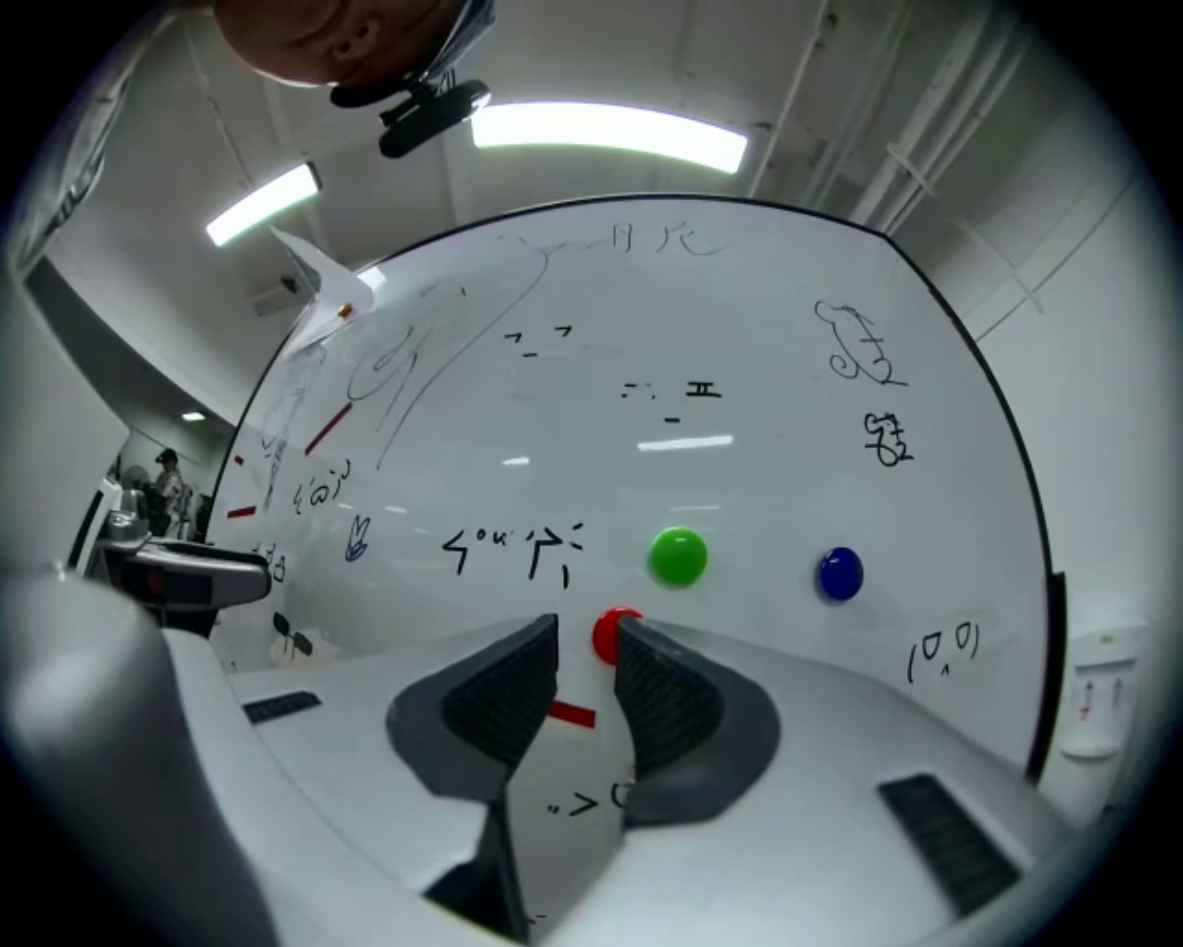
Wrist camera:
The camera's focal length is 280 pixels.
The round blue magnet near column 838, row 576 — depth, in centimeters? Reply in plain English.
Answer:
Looking through the camera, the round blue magnet near column 838, row 576 is about 11.7 centimeters away.
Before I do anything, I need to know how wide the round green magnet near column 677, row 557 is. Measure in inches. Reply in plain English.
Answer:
In reality, the round green magnet near column 677, row 557 is 1.2 inches wide.
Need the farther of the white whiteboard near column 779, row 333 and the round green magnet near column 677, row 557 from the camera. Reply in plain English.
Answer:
Measured from the camera, the farther of the white whiteboard near column 779, row 333 and the round green magnet near column 677, row 557 is the white whiteboard.
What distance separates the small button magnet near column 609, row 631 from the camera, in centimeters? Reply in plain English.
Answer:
The range from the camera to the small button magnet near column 609, row 631 is 13.5 centimeters.
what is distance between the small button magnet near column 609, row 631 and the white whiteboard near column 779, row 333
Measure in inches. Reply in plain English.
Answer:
Measured in 3D, the distance from the small button magnet near column 609, row 631 to the white whiteboard near column 779, row 333 is 9.7 inches.
